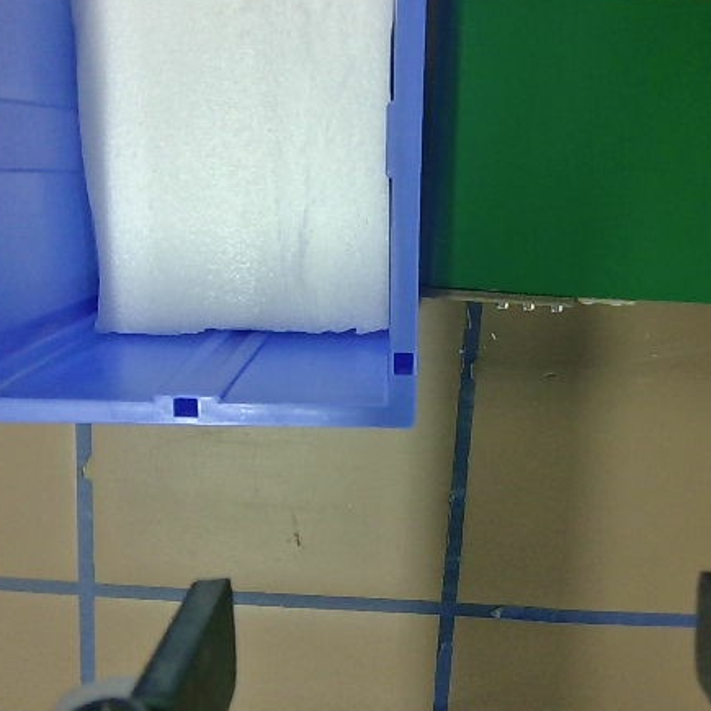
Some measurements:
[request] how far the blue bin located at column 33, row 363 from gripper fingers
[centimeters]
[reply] That's about 28.6 centimeters.
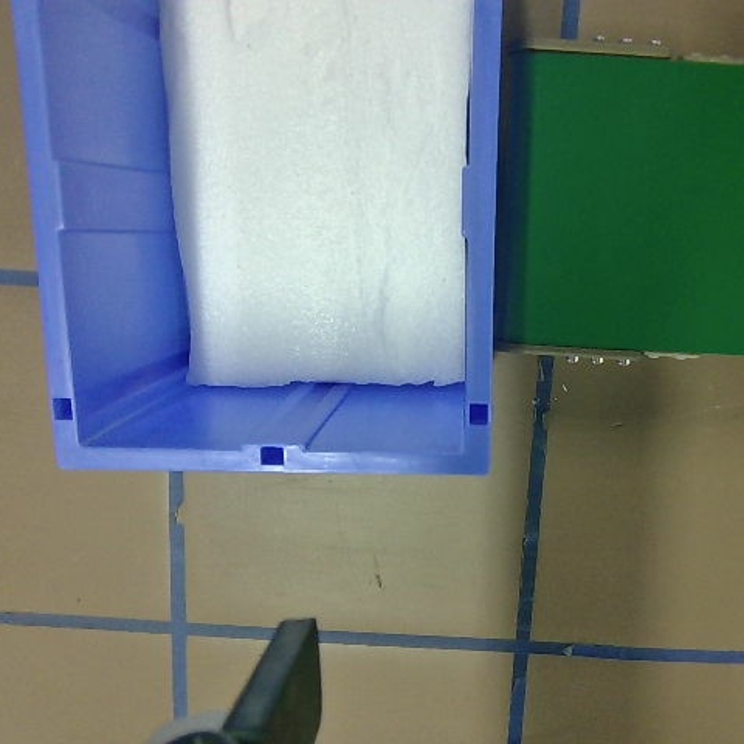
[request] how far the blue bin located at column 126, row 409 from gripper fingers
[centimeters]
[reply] That's about 28.7 centimeters.
